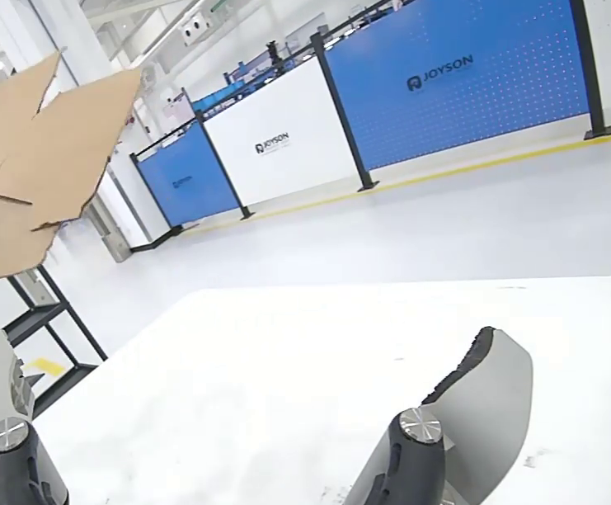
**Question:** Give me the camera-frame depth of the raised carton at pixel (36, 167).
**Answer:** roughly 18.8 centimetres

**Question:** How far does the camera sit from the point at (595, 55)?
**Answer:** roughly 243.9 centimetres

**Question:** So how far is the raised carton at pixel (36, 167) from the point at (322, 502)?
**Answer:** roughly 30.6 centimetres

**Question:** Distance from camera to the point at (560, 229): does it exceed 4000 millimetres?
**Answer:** no

